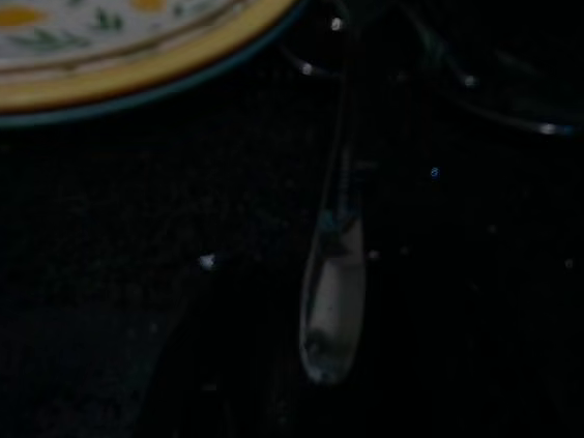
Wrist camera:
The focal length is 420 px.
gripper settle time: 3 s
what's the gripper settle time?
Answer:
3 s
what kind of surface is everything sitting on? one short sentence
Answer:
It's a very dark, nearly black surface with a few small bright specks.
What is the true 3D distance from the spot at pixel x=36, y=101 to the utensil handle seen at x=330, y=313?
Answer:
0.105 m
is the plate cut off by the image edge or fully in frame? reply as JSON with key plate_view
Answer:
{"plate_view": "cut off"}
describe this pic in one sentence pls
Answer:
A dim, blurry view of a dark surface with part of a patterned, yellow-rimmed plate at the top left and a shiny utensil handle near the middle.
